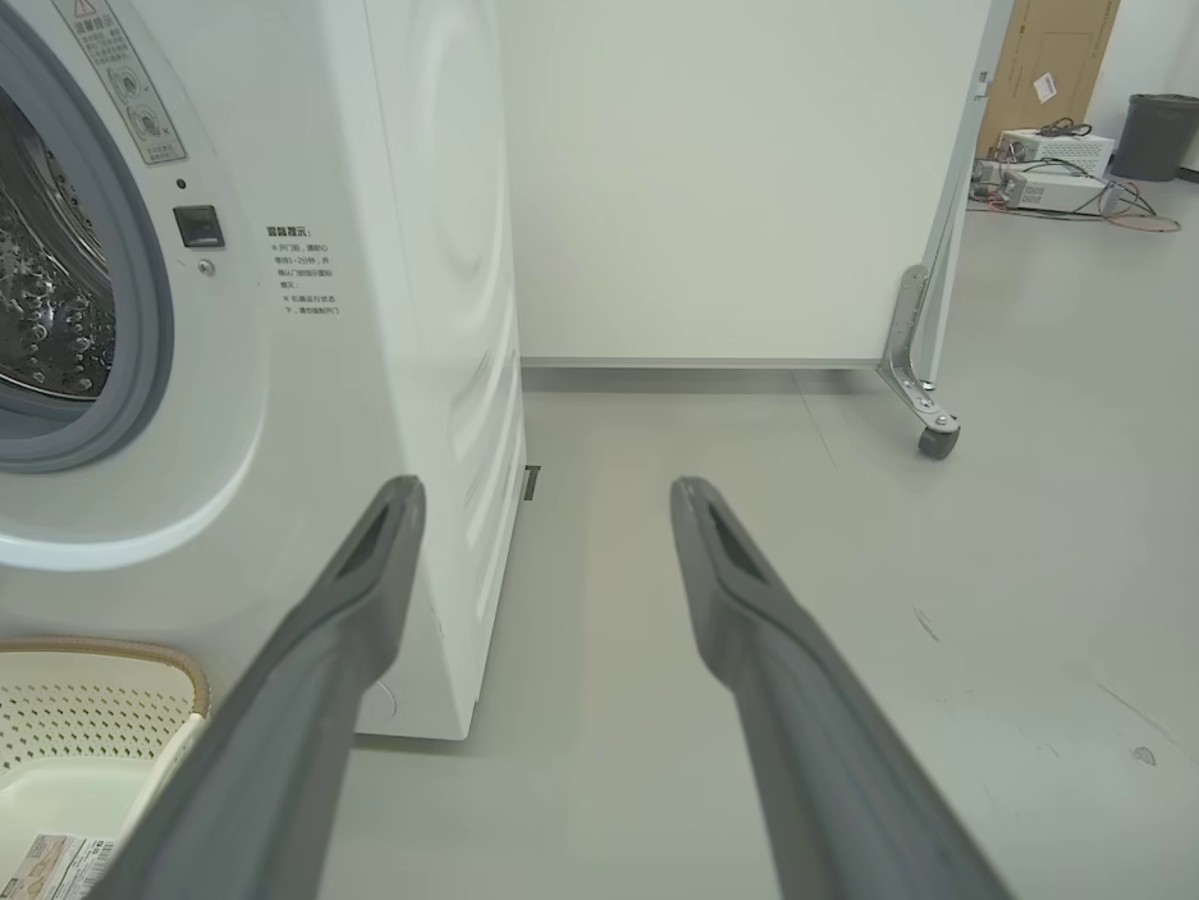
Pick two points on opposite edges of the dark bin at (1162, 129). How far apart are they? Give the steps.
True size ≈ 28.7 cm
Endpoints: (1149, 179), (1172, 95)
Size in pixels = √((1172 − 1149)² + (179 − 95)²) = 87 px
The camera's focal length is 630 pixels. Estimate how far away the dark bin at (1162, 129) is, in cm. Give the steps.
Depth = focal length × true size / size in pixels = 630 × 28.7 / 87 = 207.8 cm
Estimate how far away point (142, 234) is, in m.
0.33
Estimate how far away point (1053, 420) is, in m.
0.96
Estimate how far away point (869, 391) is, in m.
1.09
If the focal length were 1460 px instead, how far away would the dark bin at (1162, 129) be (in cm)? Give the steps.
Depth = focal length × true size / size in pixels = 1460 × 28.7 / 87 = 481.6 cm
